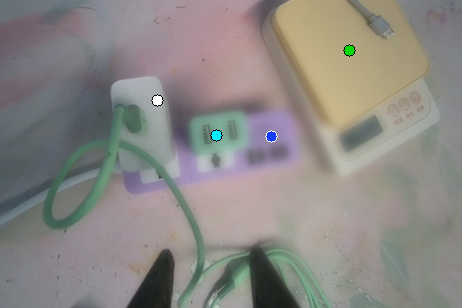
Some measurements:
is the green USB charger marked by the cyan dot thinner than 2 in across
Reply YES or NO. YES.
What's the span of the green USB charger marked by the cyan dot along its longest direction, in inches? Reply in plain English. around 1.6 in
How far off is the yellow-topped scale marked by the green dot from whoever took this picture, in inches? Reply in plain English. The yellow-topped scale marked by the green dot sits about 8.1 in away.
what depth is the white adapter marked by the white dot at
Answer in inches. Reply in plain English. Maybe 5.2 in.
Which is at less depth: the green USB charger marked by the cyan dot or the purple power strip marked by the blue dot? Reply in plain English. That's the green USB charger.
